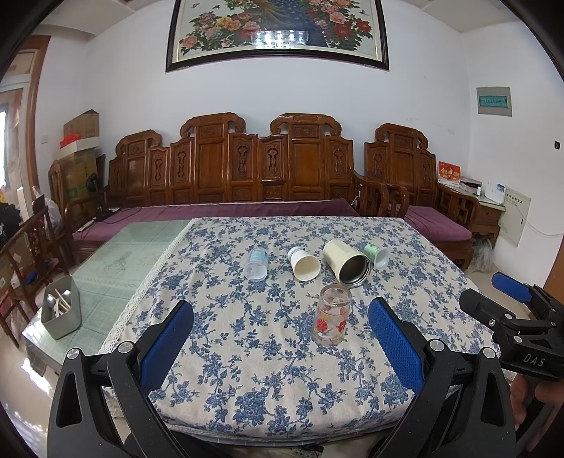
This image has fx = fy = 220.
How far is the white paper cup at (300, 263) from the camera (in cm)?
55.0
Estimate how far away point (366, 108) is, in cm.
138.2
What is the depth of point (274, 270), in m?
0.58
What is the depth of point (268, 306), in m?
0.46
